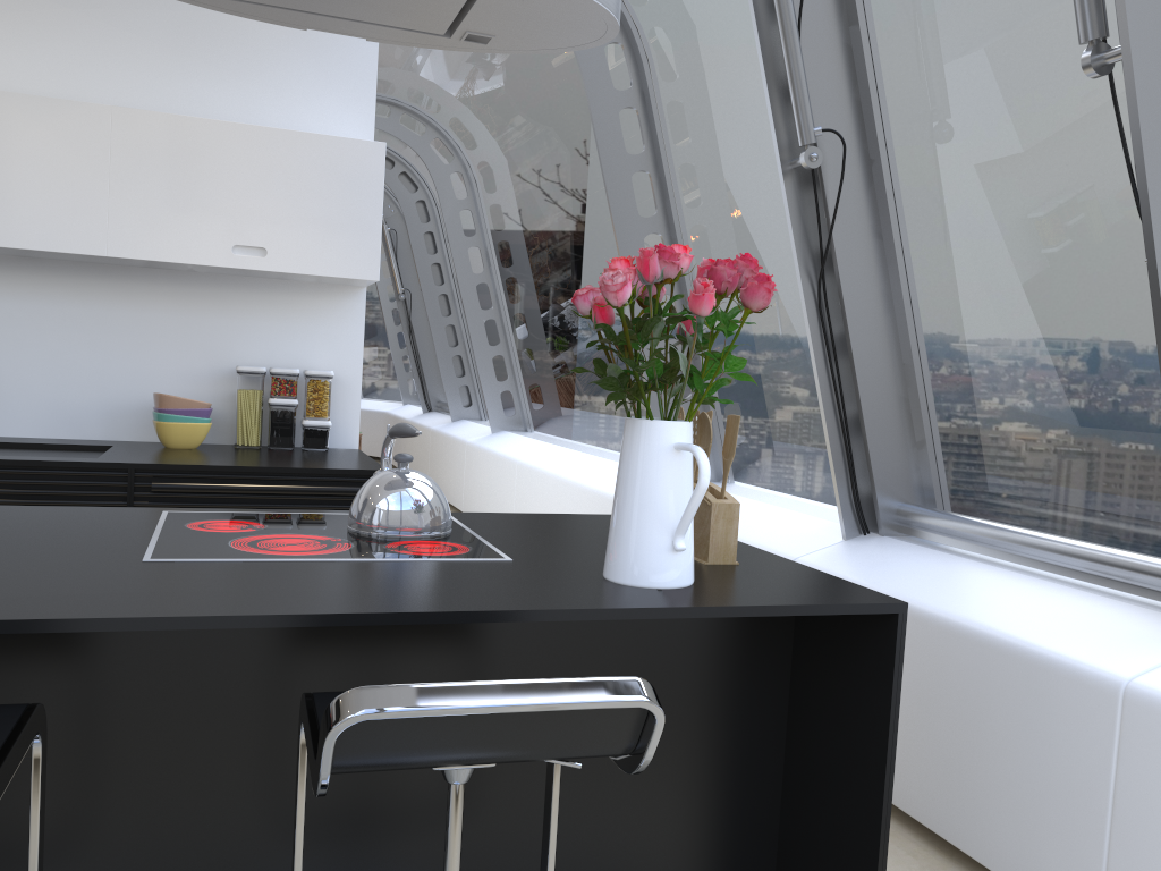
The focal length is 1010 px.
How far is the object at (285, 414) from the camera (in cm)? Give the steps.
Endpoints: (237, 408), (330, 408)
Real size ~ 36.3 cm
Apparent size = 330 - 237 = 93 px
Depth = focal length * real size / apparent size = 1010 * 36.3 / 93 = 394.2 cm
